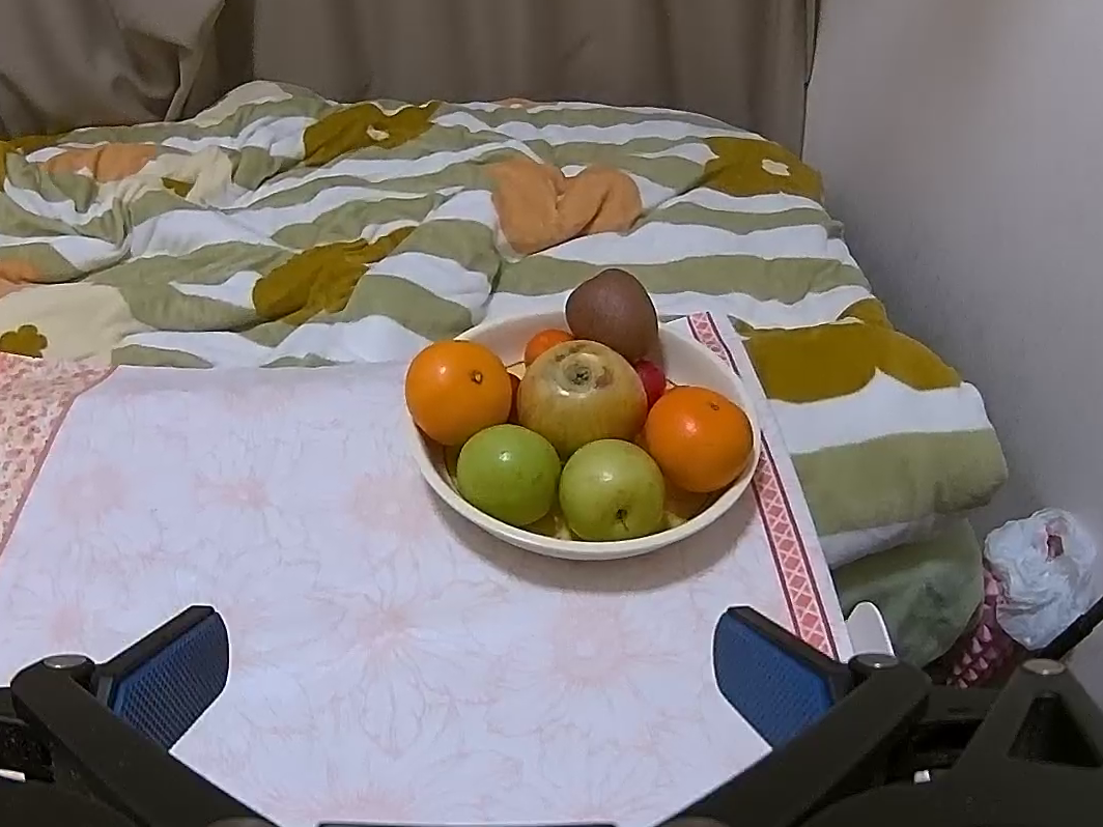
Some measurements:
How wide does the yellow-brown apple measure (cm)? Return JSON.
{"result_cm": 6.9}

closest to cam between the pink floral cloth and the plastic bag? Return JSON.
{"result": "pink floral cloth"}

Which one is more distant from the lens: the yellow-brown apple or the striped floral duvet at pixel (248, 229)? Return JSON.
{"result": "striped floral duvet"}

Say the depth of the kiwi. Measure in cm. Return JSON.
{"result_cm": 45.4}

